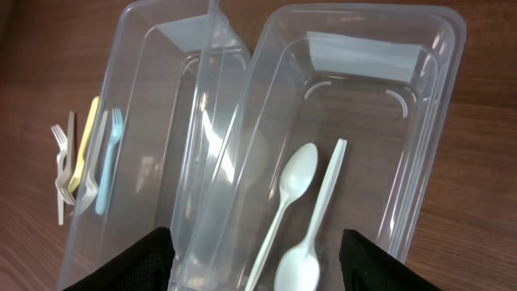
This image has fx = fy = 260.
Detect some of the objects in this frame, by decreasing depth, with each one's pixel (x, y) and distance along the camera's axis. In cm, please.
1. white plastic fork: [56, 129]; 47.0 cm
2. white plastic fork: [66, 174]; 42.7 cm
3. blue plastic fork: [117, 123]; 40.6 cm
4. white plastic fork: [92, 187]; 40.5 cm
5. clear plastic bin: [175, 71]; 36.4 cm
6. white plastic spoon: [296, 176]; 25.8 cm
7. clear plastic bin: [379, 79]; 24.8 cm
8. white plastic spoon: [299, 268]; 24.0 cm

